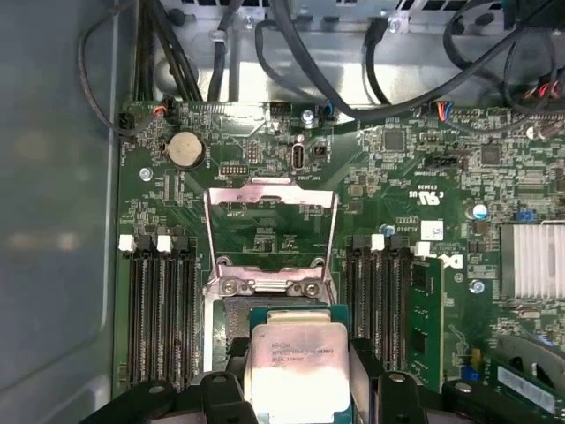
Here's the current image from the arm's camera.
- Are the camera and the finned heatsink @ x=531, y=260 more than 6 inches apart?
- Yes
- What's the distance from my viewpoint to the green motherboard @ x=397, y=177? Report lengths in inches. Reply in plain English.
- The depth at the green motherboard @ x=397, y=177 is 8 inches.
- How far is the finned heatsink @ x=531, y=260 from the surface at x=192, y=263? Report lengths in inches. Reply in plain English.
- The distance separating the finned heatsink @ x=531, y=260 and the surface at x=192, y=263 is roughly 7 inches.
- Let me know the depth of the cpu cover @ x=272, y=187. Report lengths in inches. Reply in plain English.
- Measured from the camera, the cpu cover @ x=272, y=187 is 8 inches away.
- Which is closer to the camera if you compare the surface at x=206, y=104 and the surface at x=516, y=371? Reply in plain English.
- Checking the surface at x=206, y=104 against the surface at x=516, y=371, the one with less depth is the surface at x=516, y=371.
